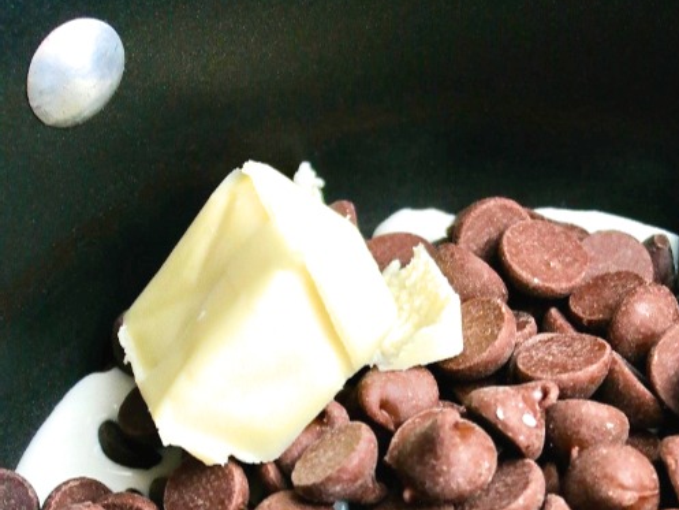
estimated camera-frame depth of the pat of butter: 24.8 centimetres
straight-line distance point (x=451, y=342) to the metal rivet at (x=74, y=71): 5.6 centimetres
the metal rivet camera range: 25.3 centimetres
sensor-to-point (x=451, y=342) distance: 25.8 centimetres
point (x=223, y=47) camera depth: 26.4 centimetres
